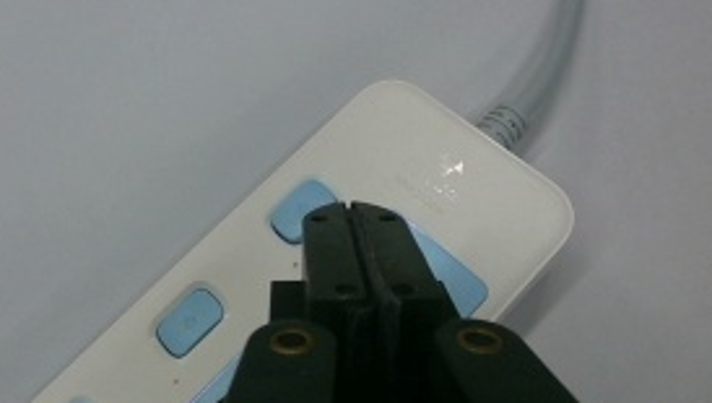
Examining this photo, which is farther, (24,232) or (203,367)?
(24,232)

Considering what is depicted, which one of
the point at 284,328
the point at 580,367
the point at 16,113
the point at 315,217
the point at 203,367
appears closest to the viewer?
the point at 284,328

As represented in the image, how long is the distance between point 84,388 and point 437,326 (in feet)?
0.351

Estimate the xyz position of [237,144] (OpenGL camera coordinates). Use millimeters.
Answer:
(-43, 21, -202)

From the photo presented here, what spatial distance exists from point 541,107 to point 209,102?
11.9 cm

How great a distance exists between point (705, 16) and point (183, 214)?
19.4 cm

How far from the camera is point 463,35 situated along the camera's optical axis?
0.697ft

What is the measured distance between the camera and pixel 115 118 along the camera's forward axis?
0.212m

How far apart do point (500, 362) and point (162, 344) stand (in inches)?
4.03

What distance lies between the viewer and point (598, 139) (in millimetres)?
190

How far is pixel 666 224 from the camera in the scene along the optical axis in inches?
6.97

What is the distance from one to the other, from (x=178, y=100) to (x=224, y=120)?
2.3 centimetres

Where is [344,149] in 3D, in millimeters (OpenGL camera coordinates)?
(-4, 15, -162)

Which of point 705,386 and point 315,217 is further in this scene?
point 705,386

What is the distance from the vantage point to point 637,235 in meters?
0.176

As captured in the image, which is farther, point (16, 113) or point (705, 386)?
point (16, 113)

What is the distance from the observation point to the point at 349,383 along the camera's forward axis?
79 mm

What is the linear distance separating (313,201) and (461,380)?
0.095 metres

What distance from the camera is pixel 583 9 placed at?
0.212m

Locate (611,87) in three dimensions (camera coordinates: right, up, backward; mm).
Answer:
(85, 38, -198)

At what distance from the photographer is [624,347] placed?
16.3 centimetres

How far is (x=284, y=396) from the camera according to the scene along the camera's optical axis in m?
0.061

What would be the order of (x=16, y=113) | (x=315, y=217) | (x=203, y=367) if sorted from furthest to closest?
(x=16, y=113), (x=203, y=367), (x=315, y=217)
